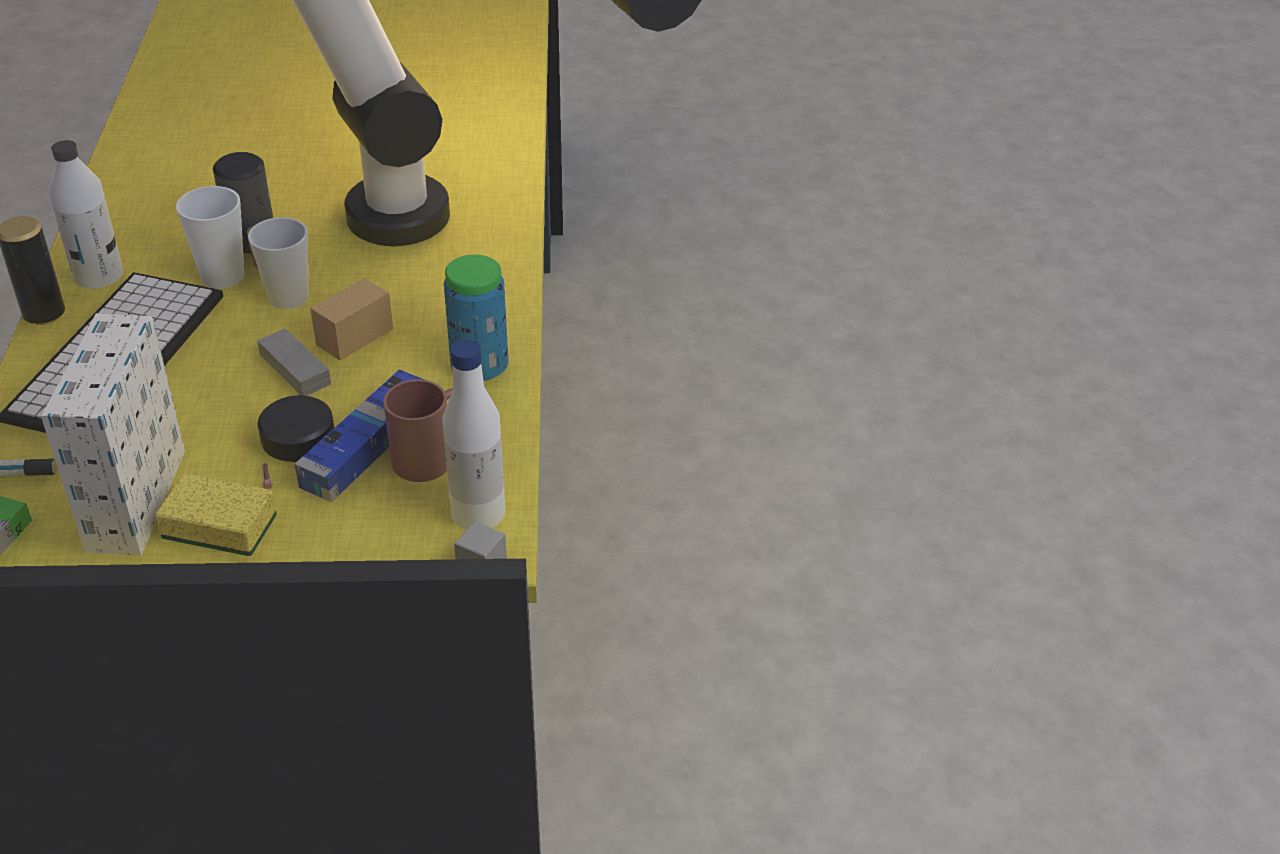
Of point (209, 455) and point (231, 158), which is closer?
point (209, 455)

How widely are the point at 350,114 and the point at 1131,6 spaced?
10.427 ft

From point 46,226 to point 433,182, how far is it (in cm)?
178.1

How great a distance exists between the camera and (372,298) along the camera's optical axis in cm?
189.8

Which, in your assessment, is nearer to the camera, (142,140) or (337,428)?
(337,428)

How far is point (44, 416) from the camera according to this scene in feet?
4.982

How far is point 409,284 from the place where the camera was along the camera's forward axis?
6.627ft

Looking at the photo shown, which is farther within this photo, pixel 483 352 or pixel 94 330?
pixel 483 352

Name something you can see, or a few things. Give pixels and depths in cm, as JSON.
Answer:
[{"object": "bottle", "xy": [472, 443], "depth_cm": 159.6}]

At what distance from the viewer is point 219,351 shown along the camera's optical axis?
6.263 feet

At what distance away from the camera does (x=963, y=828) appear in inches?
93.10

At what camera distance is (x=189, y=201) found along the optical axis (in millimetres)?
1973

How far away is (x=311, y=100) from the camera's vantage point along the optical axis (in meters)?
2.375

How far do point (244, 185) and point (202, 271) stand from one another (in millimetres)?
124

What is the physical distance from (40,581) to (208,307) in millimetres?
921

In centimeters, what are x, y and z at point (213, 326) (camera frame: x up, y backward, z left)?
(12.7, -194.7, 54.0)

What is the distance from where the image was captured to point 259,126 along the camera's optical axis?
231.5 cm

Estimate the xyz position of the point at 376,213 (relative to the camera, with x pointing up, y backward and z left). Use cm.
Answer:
(28.9, -208.1, 35.7)
